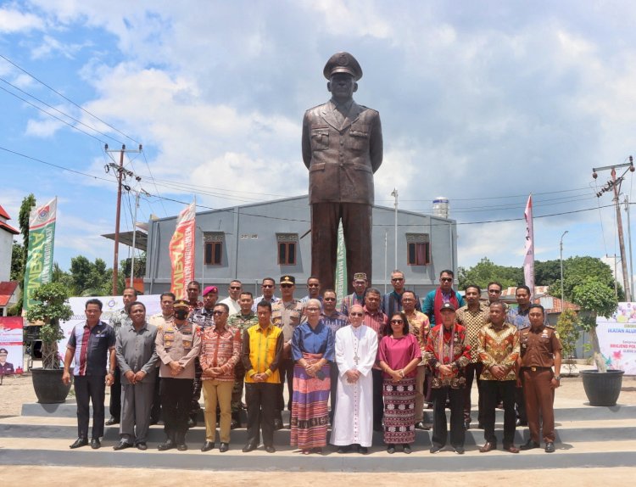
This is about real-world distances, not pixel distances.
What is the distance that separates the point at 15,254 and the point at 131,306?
30.6m

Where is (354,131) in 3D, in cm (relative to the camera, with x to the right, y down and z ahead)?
(44, -137, 658)

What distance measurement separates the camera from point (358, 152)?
657cm

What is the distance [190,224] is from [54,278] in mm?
20334

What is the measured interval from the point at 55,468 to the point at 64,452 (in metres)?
0.18

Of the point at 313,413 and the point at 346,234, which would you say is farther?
the point at 346,234

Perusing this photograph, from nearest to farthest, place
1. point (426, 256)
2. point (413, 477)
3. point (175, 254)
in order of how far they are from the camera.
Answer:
point (413, 477)
point (175, 254)
point (426, 256)

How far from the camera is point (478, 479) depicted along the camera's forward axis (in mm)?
4742

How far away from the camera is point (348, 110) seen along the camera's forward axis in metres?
6.68

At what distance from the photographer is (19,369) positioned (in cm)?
1427

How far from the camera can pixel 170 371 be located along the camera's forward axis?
5375 millimetres

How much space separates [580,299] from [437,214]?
17.3 m

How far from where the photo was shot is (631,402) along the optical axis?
10.0m

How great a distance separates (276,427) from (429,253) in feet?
63.2

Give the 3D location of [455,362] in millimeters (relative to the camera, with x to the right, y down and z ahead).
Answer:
(1341, 1159, 5238)

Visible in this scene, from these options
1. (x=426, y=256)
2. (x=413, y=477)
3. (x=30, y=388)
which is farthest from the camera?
(x=426, y=256)

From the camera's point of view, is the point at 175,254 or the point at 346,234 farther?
the point at 175,254

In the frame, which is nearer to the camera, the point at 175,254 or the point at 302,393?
the point at 302,393

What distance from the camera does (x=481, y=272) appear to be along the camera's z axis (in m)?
50.6

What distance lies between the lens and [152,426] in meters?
5.88

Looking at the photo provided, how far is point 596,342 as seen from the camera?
28.9ft

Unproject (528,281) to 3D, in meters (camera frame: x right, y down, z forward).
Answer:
(5.70, 1.02, 14.57)

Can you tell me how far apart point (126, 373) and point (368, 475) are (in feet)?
8.37
